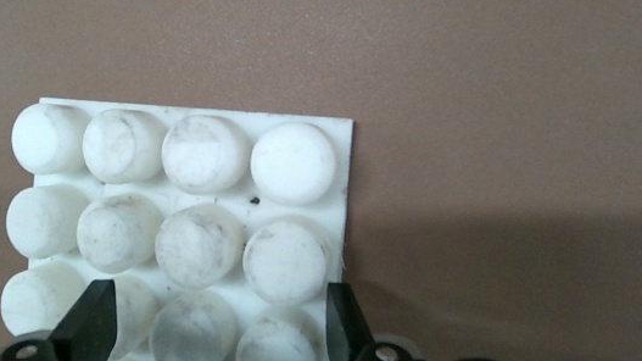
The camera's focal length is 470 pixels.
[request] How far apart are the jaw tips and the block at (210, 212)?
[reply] The gap is 1.4 in.
